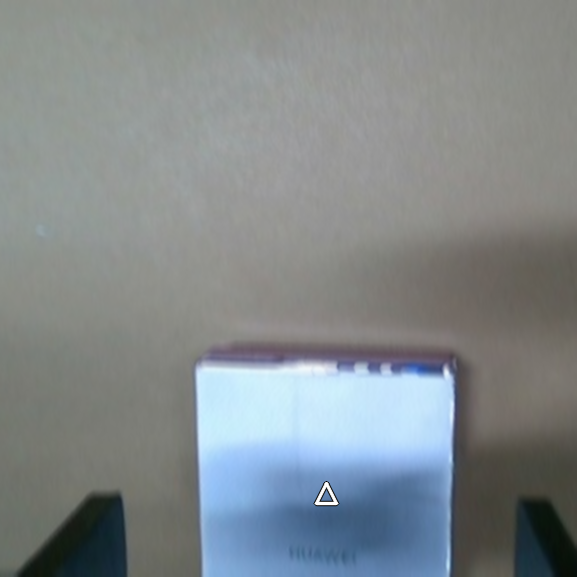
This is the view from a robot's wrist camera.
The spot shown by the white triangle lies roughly 2.5 centimetres from the fingertips.
